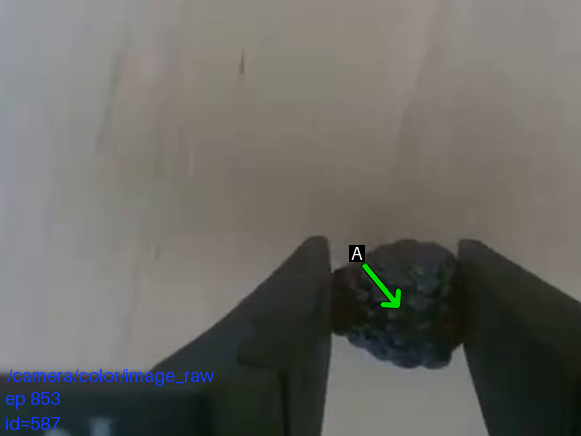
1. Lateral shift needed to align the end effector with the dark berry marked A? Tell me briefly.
It comes to 0.001 meters to the right.
